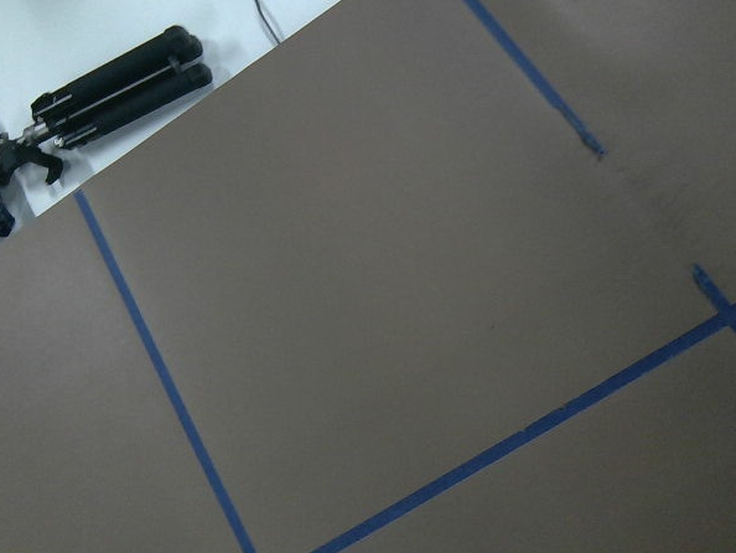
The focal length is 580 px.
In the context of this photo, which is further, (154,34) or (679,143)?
(154,34)

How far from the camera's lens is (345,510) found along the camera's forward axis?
0.444 metres

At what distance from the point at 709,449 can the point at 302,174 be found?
372 mm

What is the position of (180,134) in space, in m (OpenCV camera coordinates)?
(-0.174, -0.132, 0.535)

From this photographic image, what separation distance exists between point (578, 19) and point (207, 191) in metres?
0.344

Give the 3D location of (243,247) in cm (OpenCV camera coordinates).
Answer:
(-10.8, -2.5, 50.1)

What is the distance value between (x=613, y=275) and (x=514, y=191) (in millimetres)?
98

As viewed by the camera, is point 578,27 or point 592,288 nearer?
point 592,288

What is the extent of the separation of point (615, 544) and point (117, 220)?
1.605ft

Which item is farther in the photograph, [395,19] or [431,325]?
[395,19]

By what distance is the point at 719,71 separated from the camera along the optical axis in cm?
43.5

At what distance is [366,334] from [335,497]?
0.129 m

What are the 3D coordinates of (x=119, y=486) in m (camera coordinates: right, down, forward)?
(-0.213, 0.180, 0.490)

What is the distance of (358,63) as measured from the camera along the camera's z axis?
505 mm

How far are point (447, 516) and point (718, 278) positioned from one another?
25.9cm

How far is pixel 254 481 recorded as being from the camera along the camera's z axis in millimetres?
464

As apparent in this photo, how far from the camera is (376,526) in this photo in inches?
17.18

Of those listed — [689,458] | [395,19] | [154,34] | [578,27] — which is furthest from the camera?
[154,34]

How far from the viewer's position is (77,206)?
54.7 centimetres

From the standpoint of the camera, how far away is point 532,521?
1.353 feet

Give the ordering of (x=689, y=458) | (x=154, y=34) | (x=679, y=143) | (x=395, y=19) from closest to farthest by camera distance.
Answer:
(x=689, y=458)
(x=679, y=143)
(x=395, y=19)
(x=154, y=34)

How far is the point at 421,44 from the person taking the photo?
1.623ft

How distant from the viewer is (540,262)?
1.448 feet
